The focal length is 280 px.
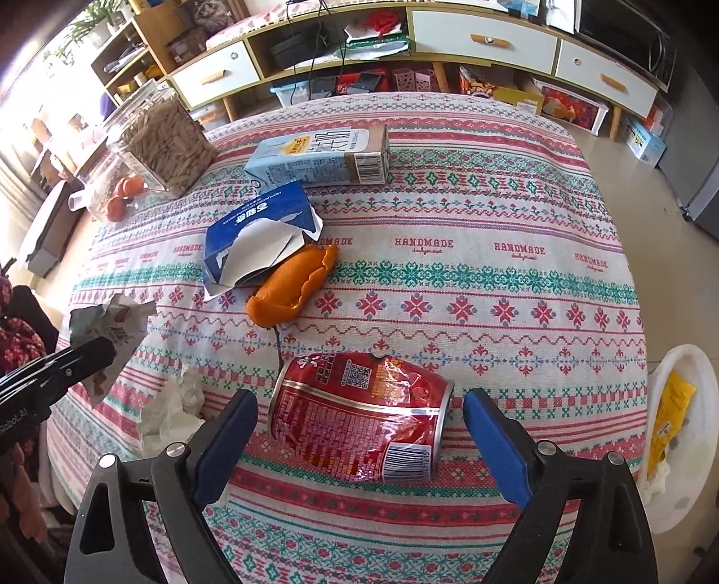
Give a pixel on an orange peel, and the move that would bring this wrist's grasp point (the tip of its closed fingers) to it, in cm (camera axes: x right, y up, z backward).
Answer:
(292, 288), offset (-4.5, 5.4, -4.3)

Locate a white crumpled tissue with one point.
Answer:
[173, 404]

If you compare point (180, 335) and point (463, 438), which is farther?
point (180, 335)

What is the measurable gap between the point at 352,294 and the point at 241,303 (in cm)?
8.5

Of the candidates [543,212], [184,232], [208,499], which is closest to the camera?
[208,499]

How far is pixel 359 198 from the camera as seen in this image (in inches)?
8.26

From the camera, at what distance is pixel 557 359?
0.465ft

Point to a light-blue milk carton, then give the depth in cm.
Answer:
(324,157), 18.5 cm

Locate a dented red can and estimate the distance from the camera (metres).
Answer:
(360, 416), 0.120 metres

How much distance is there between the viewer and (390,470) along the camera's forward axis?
105 millimetres

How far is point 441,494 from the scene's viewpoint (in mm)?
129

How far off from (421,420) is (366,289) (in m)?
0.098

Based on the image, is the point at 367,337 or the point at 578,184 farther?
the point at 578,184

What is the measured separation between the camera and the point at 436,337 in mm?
161

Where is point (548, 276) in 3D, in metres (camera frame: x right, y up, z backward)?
(0.131, 0.028, -0.161)

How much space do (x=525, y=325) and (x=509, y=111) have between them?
275 millimetres

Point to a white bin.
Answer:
(688,431)

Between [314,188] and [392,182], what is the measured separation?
6.8 centimetres

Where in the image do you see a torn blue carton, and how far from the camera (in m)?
(256, 234), 0.178 m

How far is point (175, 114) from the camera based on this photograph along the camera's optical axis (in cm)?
19.2

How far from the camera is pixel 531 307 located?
0.156 metres

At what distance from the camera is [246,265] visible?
178 mm

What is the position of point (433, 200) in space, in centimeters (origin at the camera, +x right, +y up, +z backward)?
(5.7, 9.0, -19.8)
